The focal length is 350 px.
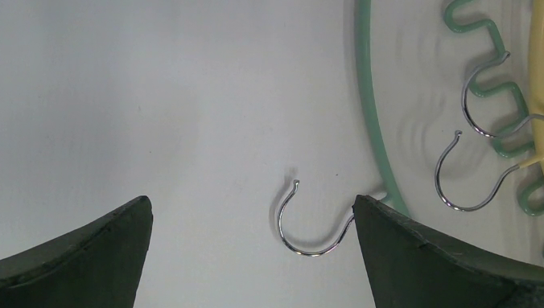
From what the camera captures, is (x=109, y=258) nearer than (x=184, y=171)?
Yes

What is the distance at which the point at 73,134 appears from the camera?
0.748ft

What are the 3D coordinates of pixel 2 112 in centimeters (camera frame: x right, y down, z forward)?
(-18.1, -2.8, 22.3)

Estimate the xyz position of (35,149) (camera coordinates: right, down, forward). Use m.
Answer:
(-0.161, -0.003, 0.226)

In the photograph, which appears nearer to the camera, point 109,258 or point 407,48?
point 109,258

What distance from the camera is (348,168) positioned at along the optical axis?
24.7 cm

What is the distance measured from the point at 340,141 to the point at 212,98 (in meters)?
0.095

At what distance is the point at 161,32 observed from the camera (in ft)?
0.760

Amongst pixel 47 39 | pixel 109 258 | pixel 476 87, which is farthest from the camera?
pixel 476 87

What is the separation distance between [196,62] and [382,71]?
0.129m

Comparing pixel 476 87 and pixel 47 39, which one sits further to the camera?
pixel 476 87

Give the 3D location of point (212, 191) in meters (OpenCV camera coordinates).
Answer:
(-0.042, 0.026, 0.238)

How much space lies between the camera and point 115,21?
0.228 metres

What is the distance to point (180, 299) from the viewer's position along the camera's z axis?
0.782 ft

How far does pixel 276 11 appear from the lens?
23.8 centimetres

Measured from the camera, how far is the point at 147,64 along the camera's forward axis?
0.231m

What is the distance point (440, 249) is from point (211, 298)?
19.2 cm

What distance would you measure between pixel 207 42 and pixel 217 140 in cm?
6.7

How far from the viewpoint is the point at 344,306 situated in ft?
0.820

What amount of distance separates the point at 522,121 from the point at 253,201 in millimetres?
185

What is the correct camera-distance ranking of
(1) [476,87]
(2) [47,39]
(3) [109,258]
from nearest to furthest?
1. (3) [109,258]
2. (2) [47,39]
3. (1) [476,87]

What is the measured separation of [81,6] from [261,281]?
0.225 m

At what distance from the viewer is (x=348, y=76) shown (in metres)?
0.245
